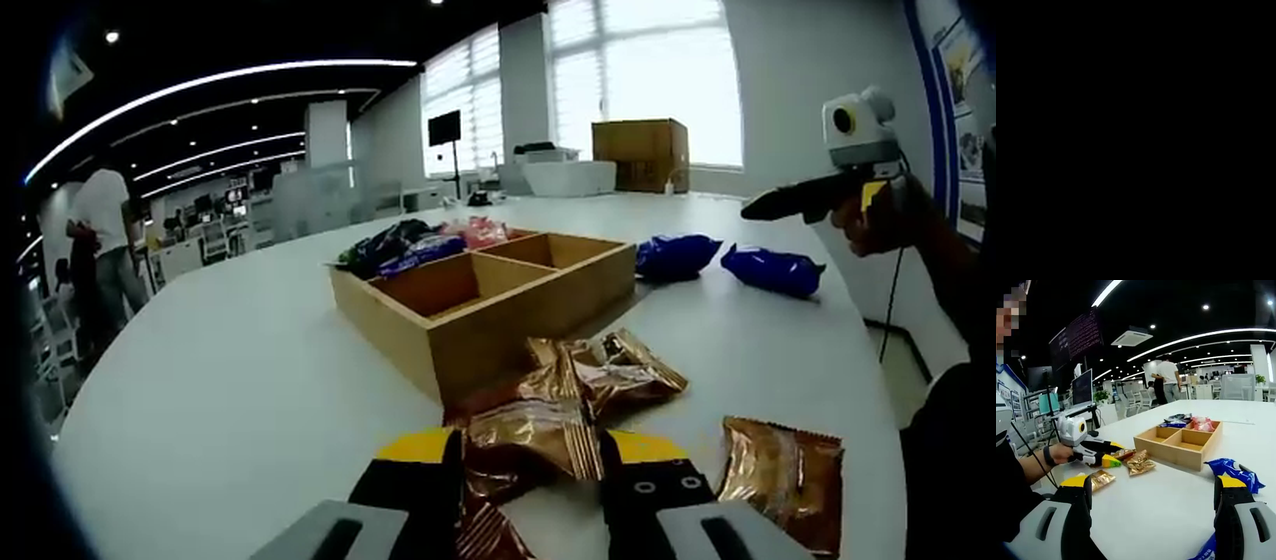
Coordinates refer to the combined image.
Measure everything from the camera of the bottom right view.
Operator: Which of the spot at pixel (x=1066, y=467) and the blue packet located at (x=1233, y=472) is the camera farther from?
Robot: the spot at pixel (x=1066, y=467)
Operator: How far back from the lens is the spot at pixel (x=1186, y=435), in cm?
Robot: about 32.9 cm
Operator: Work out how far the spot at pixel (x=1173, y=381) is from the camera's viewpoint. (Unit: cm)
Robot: about 270.0 cm
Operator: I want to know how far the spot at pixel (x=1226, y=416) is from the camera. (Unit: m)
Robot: about 0.471 m
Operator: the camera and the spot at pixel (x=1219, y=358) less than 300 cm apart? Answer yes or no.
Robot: no
